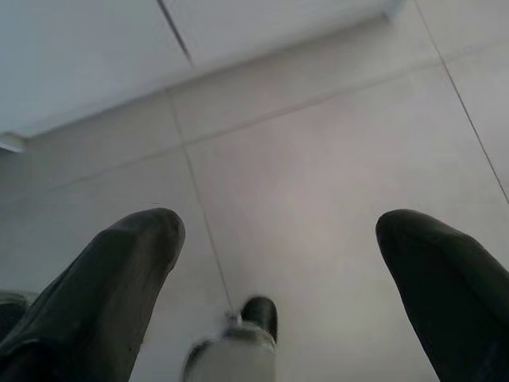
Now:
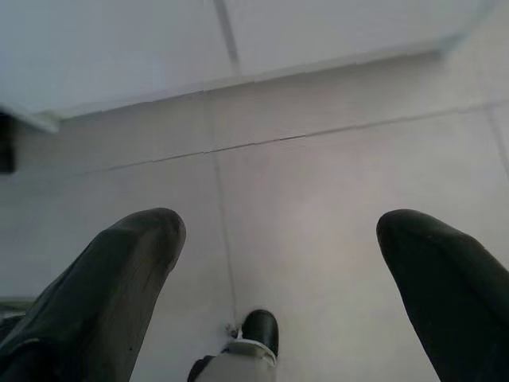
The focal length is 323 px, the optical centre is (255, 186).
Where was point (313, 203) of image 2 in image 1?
[288, 181]
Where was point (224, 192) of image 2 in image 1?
[200, 185]
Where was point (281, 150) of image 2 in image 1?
[249, 135]
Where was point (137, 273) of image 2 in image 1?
on the gripper
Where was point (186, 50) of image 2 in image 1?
[134, 46]
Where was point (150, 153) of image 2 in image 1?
[120, 158]
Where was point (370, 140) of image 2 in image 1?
[334, 111]
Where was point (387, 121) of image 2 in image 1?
[348, 89]
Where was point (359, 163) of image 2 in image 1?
[327, 135]
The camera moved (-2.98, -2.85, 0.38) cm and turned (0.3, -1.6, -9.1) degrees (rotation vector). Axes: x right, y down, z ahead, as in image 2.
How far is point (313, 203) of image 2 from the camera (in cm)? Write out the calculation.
In image 1: (288, 181)
Lens distortion: small
With the camera's turn undone = (288, 181) rotated by (-0.3, 1.6, 9.1) degrees = (297, 189)
Parallax in x = 297 − 313 = -16 px
Pixels from centre = 297 − 255 = 42 px
Depth = (focal length × move right − pixels from centre × move ahead) ÷ parallax = (323 × (-2.98) − 42 × 0.38) ÷ (-16) = (-962.54 − 15.96) ÷ (-16) = -978.5 ÷ (-16) = 61.2 cm
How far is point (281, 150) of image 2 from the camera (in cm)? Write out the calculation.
In image 1: (249, 135)
Lens distortion: small
With the camera's turn undone = (249, 135) rotated by (-0.3, 1.6, 9.1) degrees = (266, 137)
Parallax in x = 266 − 281 = -15 px
Pixels from centre = 266 − 255 = 11 px
Depth = (focal length × move right − pixels from centre × move ahead) ÷ parallax = (323 × (-2.98) − 11 × 0.38) ÷ (-15) = (-962.54 − 4.18) ÷ (-15) = -966.72 ÷ (-15) = 64.4 cm
